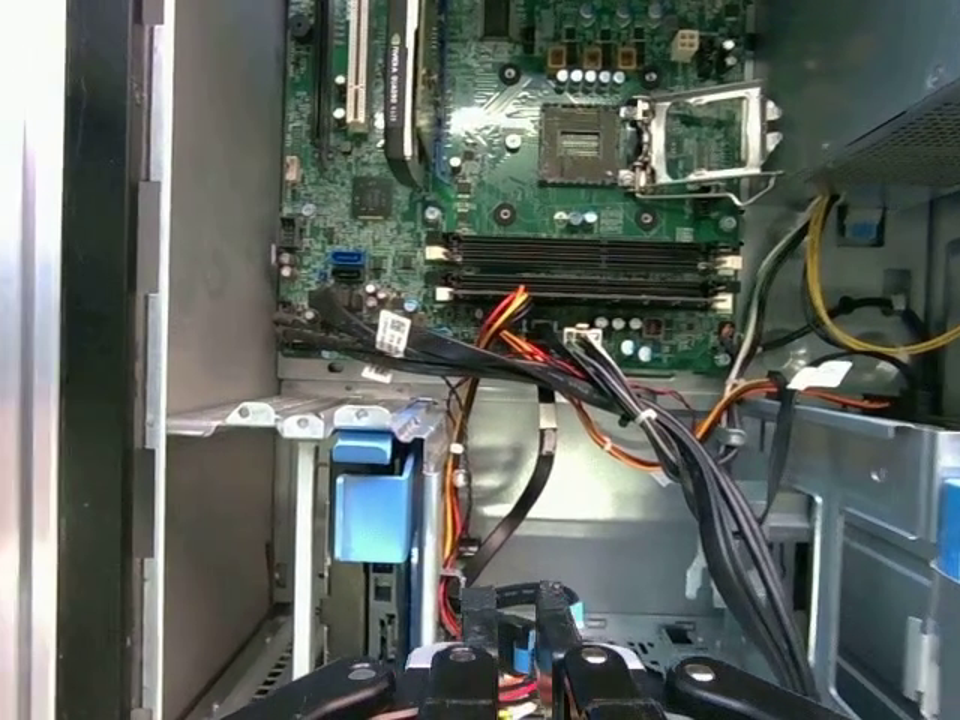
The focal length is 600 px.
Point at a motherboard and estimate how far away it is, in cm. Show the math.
Pixel: (468, 141)
Edges: (282, 170), (729, 188)
Size in the image = sqrt((729 - 282)**2 + (188 - 170)**2) = 447 px
Real size ~ 23.3 cm
Depth = focal length * real size / size in the image = 600 * 23.3 / 447 = 31.3 cm
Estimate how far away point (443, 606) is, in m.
0.238
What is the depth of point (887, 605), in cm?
19.2
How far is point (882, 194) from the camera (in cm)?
29.7
